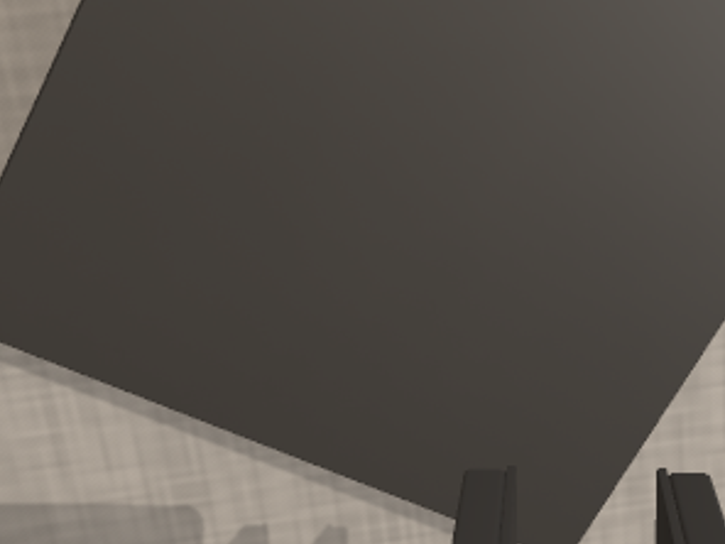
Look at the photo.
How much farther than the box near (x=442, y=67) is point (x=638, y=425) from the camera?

Roughly 3.4cm farther from the camera.

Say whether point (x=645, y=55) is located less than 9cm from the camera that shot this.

No.

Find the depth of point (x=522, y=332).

About 22.7cm from the camera.

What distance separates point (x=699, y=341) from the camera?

That's 22.8cm.

